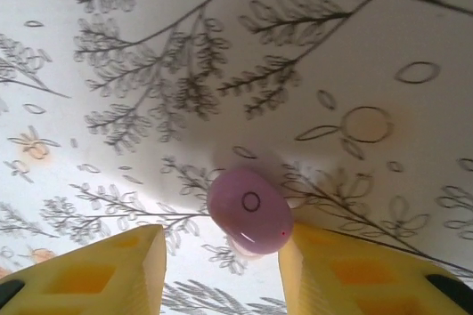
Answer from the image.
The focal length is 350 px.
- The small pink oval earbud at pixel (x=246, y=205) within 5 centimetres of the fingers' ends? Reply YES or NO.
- YES.
